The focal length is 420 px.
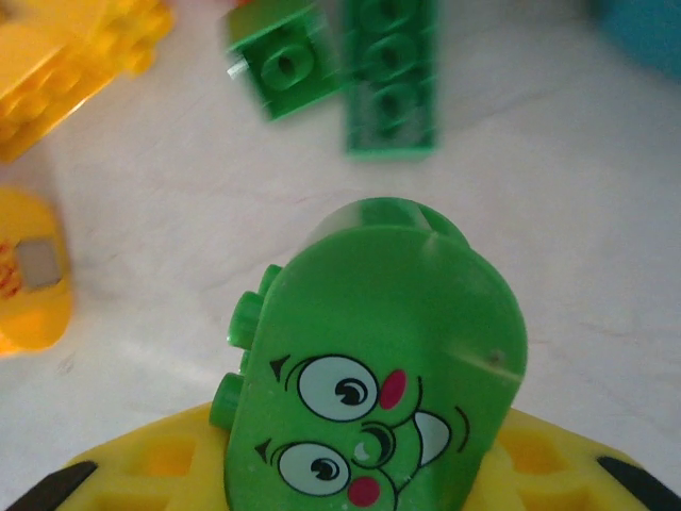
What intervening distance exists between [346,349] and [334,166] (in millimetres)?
114

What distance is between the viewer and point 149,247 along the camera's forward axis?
0.176 m

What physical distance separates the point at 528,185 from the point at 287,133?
0.096 metres

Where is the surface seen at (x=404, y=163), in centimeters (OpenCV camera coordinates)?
(2.7, -3.6, 16.3)

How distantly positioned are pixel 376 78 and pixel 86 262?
14.2cm

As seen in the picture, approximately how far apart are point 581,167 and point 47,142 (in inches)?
8.54

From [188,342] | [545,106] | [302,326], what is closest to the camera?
[302,326]

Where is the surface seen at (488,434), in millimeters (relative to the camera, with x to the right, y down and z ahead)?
(24, 27, 64)

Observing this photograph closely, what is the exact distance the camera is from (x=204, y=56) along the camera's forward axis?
166mm

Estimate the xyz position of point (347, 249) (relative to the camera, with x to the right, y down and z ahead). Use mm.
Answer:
(2, -1, 61)

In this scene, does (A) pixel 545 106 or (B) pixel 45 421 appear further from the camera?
(B) pixel 45 421

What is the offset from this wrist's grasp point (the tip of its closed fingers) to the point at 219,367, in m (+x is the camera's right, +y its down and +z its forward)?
(-0.051, 0.012, 0.086)

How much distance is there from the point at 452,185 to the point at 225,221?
92 millimetres

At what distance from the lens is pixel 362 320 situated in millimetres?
62

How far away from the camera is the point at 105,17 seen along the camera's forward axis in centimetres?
13.8

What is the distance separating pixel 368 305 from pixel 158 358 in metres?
0.149

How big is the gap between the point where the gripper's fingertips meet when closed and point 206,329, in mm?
101

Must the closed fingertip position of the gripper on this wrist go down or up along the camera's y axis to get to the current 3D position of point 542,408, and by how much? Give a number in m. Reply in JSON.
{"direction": "down", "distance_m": 0.026}

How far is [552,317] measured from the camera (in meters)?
0.163

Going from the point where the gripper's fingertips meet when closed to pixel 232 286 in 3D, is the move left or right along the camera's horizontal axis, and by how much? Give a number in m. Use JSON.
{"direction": "left", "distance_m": 0.044}

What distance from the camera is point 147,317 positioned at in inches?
7.06

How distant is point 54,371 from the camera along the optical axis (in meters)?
0.186

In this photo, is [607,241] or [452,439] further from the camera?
[607,241]

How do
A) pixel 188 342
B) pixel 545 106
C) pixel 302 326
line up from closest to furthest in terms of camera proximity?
pixel 302 326, pixel 545 106, pixel 188 342

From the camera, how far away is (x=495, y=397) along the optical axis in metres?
0.063

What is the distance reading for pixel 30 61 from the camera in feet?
0.463
